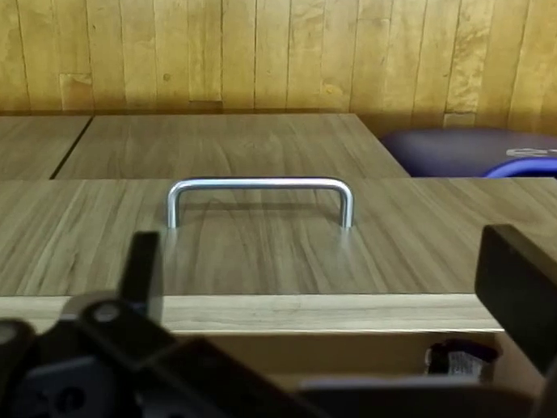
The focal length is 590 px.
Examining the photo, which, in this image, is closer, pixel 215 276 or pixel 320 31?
pixel 215 276

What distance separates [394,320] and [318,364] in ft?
0.48

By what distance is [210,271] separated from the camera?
0.30 metres

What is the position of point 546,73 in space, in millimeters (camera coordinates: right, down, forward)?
(474, -245, 1112)

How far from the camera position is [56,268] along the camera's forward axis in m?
0.29

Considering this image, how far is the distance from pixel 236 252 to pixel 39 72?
83.2 centimetres

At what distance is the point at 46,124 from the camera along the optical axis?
0.90 m

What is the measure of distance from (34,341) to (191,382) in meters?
0.04

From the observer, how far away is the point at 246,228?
1.132 ft

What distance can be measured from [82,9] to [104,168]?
0.40 meters

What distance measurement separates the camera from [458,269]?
315mm

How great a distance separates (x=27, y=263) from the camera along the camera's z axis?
29.5cm

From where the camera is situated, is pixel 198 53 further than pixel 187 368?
Yes

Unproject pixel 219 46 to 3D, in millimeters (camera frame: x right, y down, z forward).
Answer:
(-104, -285, 1018)

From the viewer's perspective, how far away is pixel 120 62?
3.307ft

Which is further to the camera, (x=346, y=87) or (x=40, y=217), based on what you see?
(x=346, y=87)

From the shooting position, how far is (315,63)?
3.450 feet

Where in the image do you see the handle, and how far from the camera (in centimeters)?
(260, 183), 33.6 centimeters
